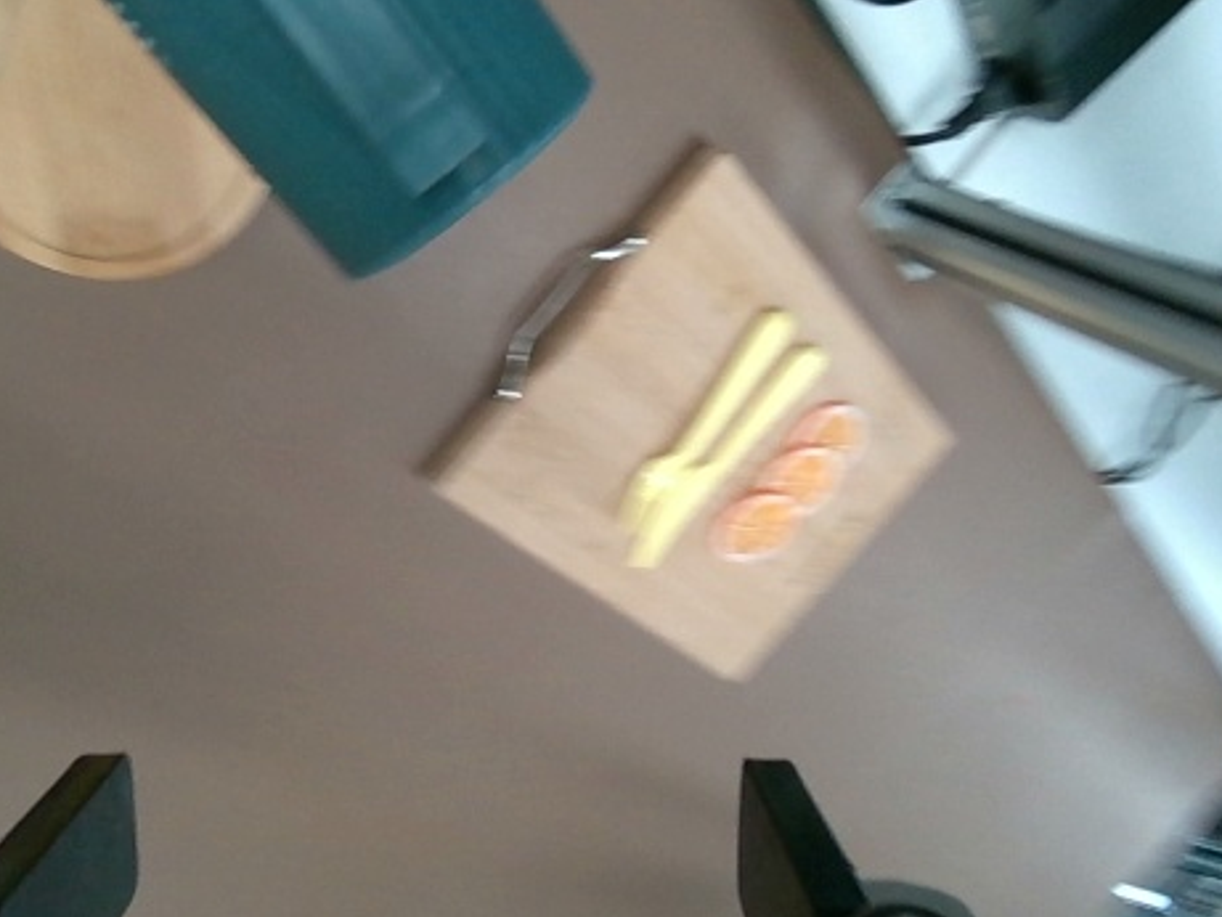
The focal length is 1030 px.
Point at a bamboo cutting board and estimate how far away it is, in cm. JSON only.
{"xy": [542, 465], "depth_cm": 58.8}
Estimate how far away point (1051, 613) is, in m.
0.96
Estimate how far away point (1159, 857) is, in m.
1.39
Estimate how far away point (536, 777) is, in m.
0.74
